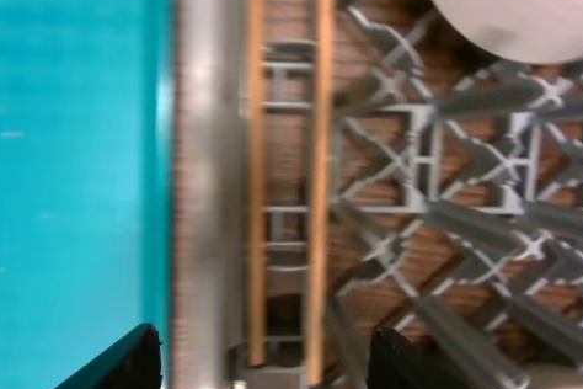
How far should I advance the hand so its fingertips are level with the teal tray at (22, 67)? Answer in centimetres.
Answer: Around 14.3 cm to go.
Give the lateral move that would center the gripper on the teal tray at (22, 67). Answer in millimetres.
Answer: Something like 126 mm to the left.
